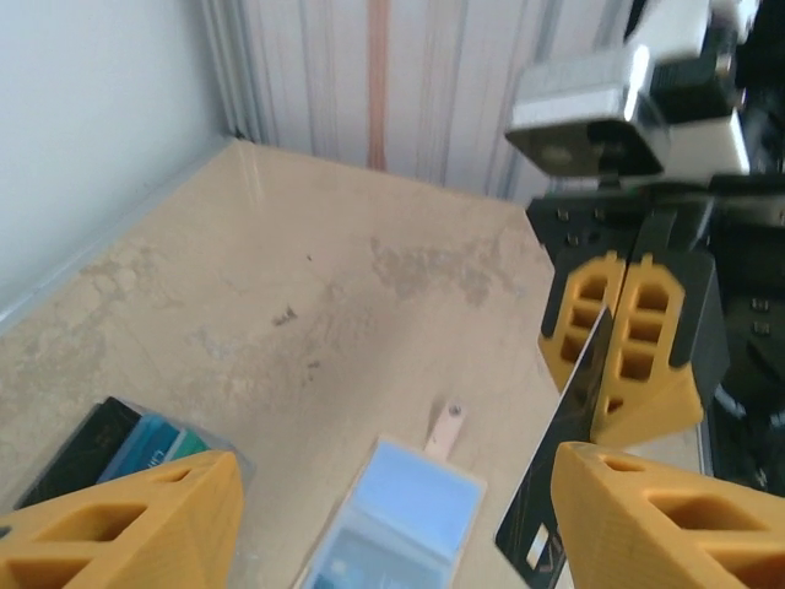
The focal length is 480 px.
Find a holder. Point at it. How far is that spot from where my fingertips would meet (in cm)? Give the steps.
Where the fingertips would meet: pixel (391, 465), depth: about 9.4 cm
Holder: pixel (393, 523), depth: about 38.6 cm
Forward = object depth - fingertip depth = 38.6 - 9.4 = 29.2 cm
Right of the fingertips: about 0.4 cm
Down from the fingertips: about 15.3 cm
Distance = sqrt(forward^2 + right^2 + down^2) = sqrt(29.2^2 + 0.4^2 + 15.3^2) = 33.0 cm
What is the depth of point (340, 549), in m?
0.372
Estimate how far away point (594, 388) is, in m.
0.161
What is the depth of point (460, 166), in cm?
76.8
